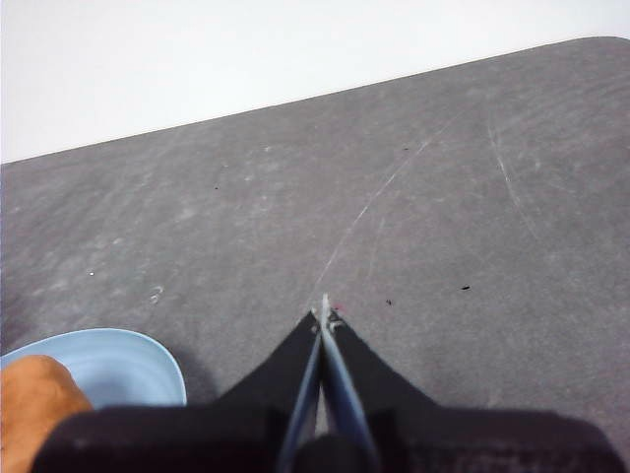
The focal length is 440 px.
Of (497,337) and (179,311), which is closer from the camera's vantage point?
(497,337)

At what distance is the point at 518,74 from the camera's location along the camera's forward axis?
2.074 ft

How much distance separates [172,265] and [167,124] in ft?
1.479

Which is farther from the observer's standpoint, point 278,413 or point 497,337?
point 497,337

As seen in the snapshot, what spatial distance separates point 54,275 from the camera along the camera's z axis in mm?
426

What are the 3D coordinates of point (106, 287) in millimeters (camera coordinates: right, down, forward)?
(-189, 46, 391)

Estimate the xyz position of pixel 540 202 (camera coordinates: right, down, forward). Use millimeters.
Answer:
(179, -27, 366)

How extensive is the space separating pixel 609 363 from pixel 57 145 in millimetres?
853

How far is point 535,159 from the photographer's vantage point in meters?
0.425

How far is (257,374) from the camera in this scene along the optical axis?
0.292 ft

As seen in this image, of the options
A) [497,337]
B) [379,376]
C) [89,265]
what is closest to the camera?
[379,376]

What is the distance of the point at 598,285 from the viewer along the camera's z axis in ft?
0.921

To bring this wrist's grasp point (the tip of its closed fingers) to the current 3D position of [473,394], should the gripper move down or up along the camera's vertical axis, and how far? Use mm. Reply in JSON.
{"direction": "down", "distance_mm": 59}

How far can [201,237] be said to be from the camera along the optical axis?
0.429 meters

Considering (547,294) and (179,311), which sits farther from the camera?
(179,311)

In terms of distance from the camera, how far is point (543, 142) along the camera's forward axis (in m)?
0.450

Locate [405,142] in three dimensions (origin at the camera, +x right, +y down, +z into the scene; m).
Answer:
(0.096, -0.108, 0.518)

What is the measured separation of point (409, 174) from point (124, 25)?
0.528m

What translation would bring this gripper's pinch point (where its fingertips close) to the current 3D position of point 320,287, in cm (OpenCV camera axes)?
(-0.2, 1.3, 20.1)

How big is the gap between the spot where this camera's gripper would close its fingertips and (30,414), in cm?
15.8

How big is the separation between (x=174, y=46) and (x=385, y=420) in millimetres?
760

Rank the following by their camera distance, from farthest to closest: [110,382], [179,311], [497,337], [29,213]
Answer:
[29,213], [179,311], [110,382], [497,337]

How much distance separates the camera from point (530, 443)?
5.3cm

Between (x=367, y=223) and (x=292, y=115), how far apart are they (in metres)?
0.356

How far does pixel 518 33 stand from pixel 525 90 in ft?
0.659

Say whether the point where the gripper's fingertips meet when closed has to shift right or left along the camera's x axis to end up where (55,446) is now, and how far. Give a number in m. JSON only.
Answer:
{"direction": "left", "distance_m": 0.031}

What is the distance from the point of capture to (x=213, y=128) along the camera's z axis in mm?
714
